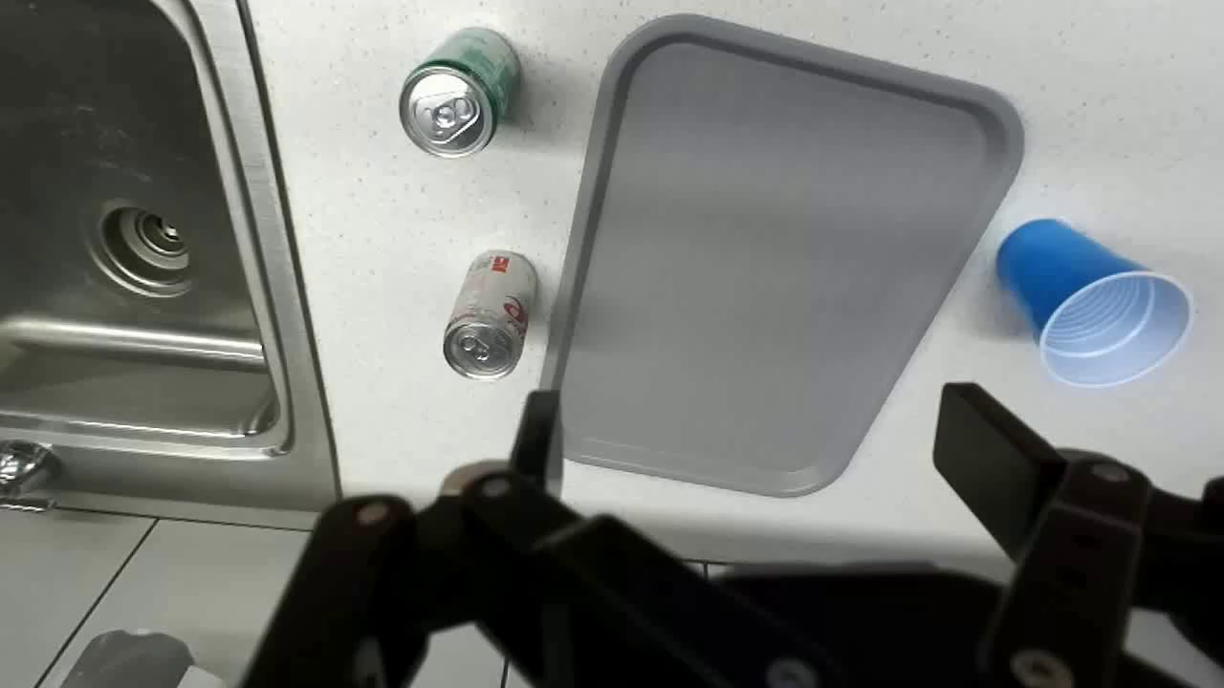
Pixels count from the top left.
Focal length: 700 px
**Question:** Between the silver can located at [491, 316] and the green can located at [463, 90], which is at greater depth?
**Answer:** That's the silver can.

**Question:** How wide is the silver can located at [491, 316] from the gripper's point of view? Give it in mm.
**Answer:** 56 mm

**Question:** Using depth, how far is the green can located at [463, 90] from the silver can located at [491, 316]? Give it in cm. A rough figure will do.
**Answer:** The distance is about 16 cm.

